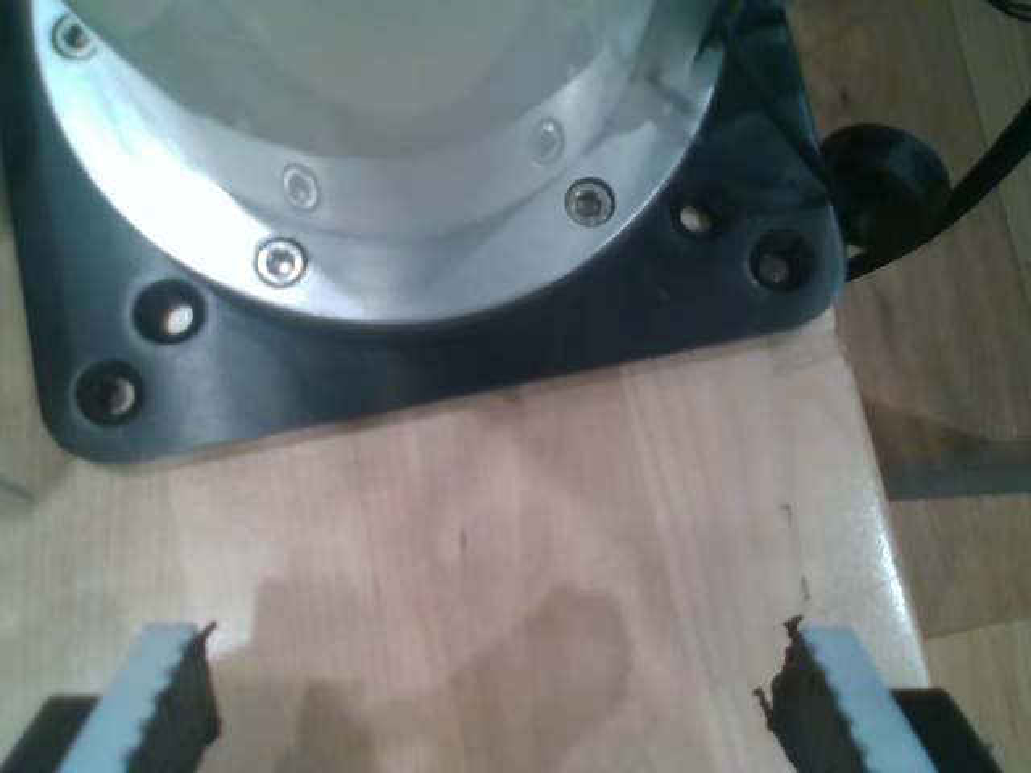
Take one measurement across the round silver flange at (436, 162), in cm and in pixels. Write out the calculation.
Actual size ≈ 10.2 cm
Edges: (81, 162), (680, 162)
Size in pixels = 680 - 81 = 599 px
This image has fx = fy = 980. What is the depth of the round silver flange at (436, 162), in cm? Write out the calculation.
Depth = focal length * actual size / size in pixels = 980 * 10.2 / 599 = 16.7 cm
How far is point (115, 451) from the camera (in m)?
0.173
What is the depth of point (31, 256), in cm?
17.8
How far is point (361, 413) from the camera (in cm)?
17.6
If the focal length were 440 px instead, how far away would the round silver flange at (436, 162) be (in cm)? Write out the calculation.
Depth = focal length * actual size / size in pixels = 440 * 10.2 / 599 = 7.5 cm
